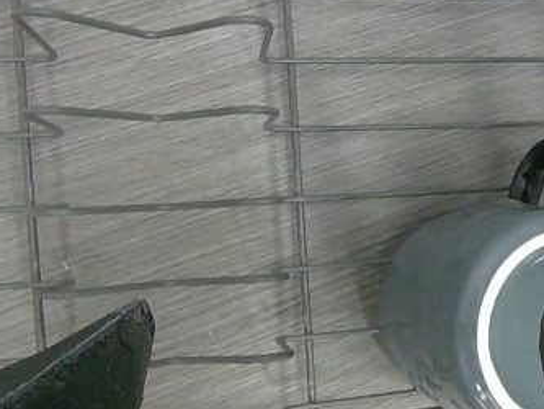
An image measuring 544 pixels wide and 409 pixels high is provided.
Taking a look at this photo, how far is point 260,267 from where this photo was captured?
0.301 m

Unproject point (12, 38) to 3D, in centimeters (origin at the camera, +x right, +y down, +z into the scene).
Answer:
(-10.9, -7.0, 29.6)

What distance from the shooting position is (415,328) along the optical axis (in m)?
0.230

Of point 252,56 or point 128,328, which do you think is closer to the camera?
point 128,328

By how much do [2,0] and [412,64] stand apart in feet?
0.600

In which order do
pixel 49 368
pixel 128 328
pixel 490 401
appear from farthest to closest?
pixel 490 401 > pixel 128 328 > pixel 49 368

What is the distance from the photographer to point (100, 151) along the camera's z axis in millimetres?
297

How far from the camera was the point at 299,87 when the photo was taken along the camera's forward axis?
0.305m

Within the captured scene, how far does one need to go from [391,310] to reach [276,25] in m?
0.141

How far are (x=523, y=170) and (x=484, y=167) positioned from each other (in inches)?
1.85

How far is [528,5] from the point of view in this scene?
31.7cm

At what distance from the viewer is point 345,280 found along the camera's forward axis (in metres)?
0.303

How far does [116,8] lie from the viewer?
0.984ft

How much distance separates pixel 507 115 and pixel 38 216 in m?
0.225

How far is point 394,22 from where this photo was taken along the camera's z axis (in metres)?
0.310

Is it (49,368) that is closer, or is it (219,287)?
(49,368)

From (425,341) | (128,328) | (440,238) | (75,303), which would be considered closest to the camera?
(128,328)

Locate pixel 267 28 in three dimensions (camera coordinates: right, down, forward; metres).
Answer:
(-0.001, -0.081, 0.305)

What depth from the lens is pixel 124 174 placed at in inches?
11.70

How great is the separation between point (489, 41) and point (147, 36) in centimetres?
16.3

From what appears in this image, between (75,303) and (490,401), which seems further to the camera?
(75,303)

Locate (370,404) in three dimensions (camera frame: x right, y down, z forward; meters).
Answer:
(0.047, 0.097, 0.302)

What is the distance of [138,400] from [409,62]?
222mm
